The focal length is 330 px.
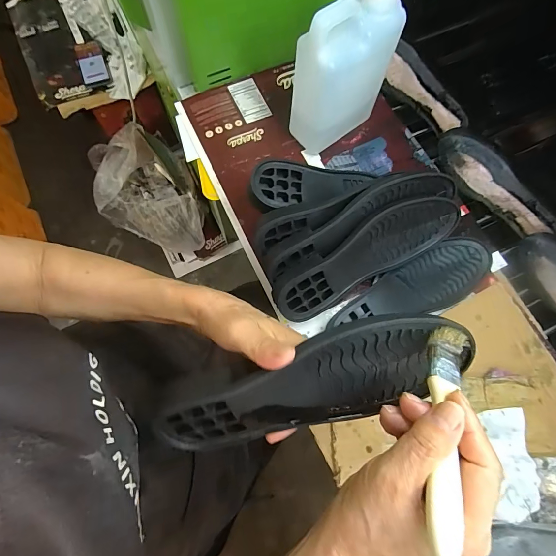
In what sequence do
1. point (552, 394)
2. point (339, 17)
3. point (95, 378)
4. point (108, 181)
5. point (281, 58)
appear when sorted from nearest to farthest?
point (95, 378) < point (339, 17) < point (552, 394) < point (281, 58) < point (108, 181)

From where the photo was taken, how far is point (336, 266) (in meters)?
0.391

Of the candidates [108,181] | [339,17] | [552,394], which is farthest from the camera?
[108,181]

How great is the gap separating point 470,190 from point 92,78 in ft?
3.524

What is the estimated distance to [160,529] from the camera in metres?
0.346

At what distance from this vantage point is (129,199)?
3.589ft

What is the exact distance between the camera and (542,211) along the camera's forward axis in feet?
1.620

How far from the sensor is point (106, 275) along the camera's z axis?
12.82 inches

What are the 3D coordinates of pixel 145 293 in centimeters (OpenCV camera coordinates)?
(-12.6, 1.4, 31.7)

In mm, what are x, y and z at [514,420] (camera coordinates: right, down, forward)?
(282, 170, 399)

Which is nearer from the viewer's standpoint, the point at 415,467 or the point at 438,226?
the point at 415,467

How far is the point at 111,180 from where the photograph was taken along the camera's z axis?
3.420ft

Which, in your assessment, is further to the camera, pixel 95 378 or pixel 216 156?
pixel 216 156

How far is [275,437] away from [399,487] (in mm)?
109

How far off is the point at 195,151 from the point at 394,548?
1.722ft

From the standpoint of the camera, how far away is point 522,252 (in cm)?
50.8

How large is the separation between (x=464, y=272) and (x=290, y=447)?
423mm

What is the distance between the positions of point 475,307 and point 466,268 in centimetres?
5.4

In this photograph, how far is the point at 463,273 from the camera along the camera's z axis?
45.6cm

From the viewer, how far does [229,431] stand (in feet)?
0.885

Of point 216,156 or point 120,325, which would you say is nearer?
point 120,325

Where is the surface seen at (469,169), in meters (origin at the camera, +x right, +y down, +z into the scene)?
(0.302, -0.172, 0.527)

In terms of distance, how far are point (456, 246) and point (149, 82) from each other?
991 mm
